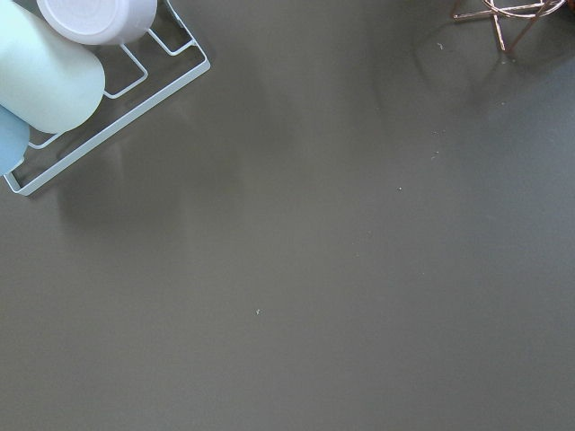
### The surface at (2,46) and the surface at (287,221): which of them is farther from the lens?
the surface at (287,221)

### Less than 80 cm from the camera: is that where the surface at (314,121) is? Answer yes or no.
yes

### Please report the distance between the lens and the surface at (274,194). Round it.
39 cm

### From the camera, how far is the surface at (234,28)? Round it.
42 cm

### Report the depth value at the surface at (374,89). Round it.
40 cm

### Estimate how far from the lens the surface at (233,276) is. Round it.
38 cm

